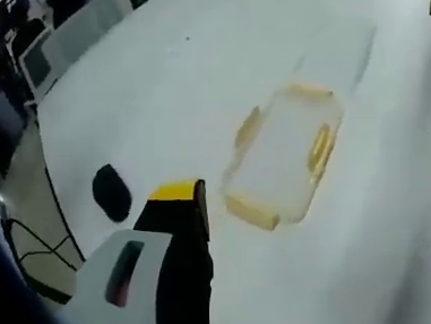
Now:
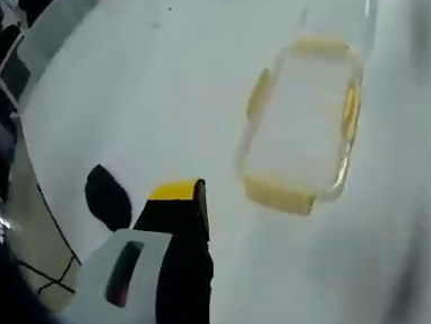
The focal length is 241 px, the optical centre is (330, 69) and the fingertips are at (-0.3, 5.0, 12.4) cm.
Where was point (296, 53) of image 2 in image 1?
[286, 95]
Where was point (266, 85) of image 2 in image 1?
[256, 120]
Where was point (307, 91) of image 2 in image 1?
[290, 128]
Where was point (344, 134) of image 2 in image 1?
[311, 169]
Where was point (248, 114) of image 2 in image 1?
[236, 144]
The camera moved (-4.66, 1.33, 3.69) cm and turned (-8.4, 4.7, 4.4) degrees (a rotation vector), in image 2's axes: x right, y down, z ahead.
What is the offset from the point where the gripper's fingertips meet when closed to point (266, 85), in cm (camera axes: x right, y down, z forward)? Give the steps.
In image 1: (256, 120)
Lens distortion: too large to triangulate
Estimated depth ≈ 27.0 cm
Right of the camera ≈ -7.4 cm
Down from the camera ≈ 1.9 cm
Offset = (right, down, depth) - fingertips = (-7.4, 1.9, 27.0) - (-0.3, 5.0, 12.4) = (-7.1, -3.1, 14.6) cm
Between the fingers? no
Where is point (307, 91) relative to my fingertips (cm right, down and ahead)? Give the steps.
In image 1: (290, 128)
Lens distortion: small
Corrected for the turn = (290, 128) rotated by (8.4, -4.7, -4.4) degrees = (274, 96)
Parallax in x = 274 - 307 = -33 px
Pixels from centre = 274 - 330 = -56 px
Depth = (focal length * move right - pixels from centre * move ahead) / parallax = (241 * (-4.66) - (-56) * 3.69) / (-33) = (-1123.06 - (-206.64)) / (-33) = -916.42 / (-33) = 27.8 cm
Right of the camera = (x - centre x) * depth / focal length = (307 - 330) * 27.8 / 241 = -2.7 cm
Down from the camera = (y - centre y) * depth / focal length = (91 - 69) * 27.8 / 241 = 2.5 cm
Offset = (right, down, depth) - fingertips = (-2.7, 2.5, 27.8) - (-0.3, 5.0, 12.4) = (-2.4, -2.5, 15.4) cm
Between the fingers? no
